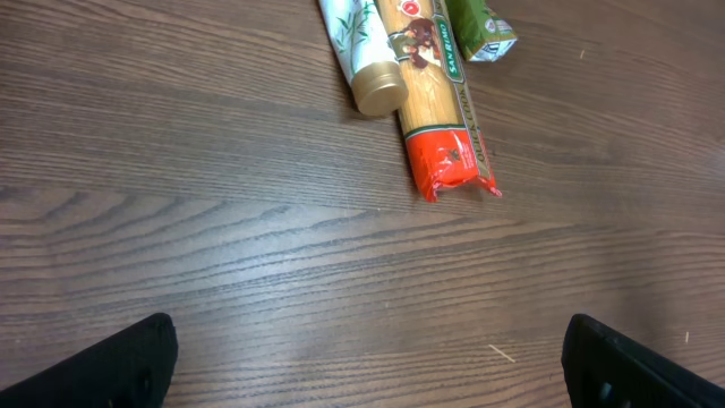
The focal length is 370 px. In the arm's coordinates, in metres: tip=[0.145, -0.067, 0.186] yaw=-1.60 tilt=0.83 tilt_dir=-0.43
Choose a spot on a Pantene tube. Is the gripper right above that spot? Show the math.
Pantene tube: at (356, 30)
Spot straight below the gripper: (257, 321)
Error right in the image ≈ 0.060 m
Error up in the image ≈ 0.252 m
Image right, in the arm's axes = (cos(yaw), sin(yaw)) = (cos(-1.60), sin(-1.60)) = (-0.029, -1.000)
Image up, in the arm's axes = (-sin(yaw), cos(yaw)) = (1.000, -0.029)
Move = error right * image right + error up * image up = 0.060 * (-0.029, -1.000) + 0.252 * (1.000, -0.029) = (0.250, -0.067) m
New position = tip + move = (0.145, -0.067) + (0.250, -0.067) = (0.395, -0.134) m
Distance to move = sqrt(0.250^2 + (-0.067)^2) = 0.259 m
Lined up (within 0.02 m)? 0.259 >= 0.02, so no
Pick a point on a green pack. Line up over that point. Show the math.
Green pack: at (487, 37)
Spot straight below the gripper: (257, 321)
Error right in the image ≈ 0.205 m
Error up in the image ≈ 0.287 m
Image right, in the arm's axes = (cos(yaw), sin(yaw)) = (cos(-1.60), sin(-1.60)) = (-0.029, -1.000)
Image up, in the arm's axes = (-sin(yaw), cos(yaw)) = (1.000, -0.029)
Move = error right * image right + error up * image up = 0.205 * (-0.029, -1.000) + 0.287 * (1.000, -0.029) = (0.281, -0.213) m
New position = tip + move = (0.145, -0.067) + (0.281, -0.213) = (0.426, -0.280) m
Distance to move = sqrt(0.281^2 + (-0.213)^2) = 0.353 m
Lined up to begin with (within 0.02 m)? 0.353 >= 0.02, so no
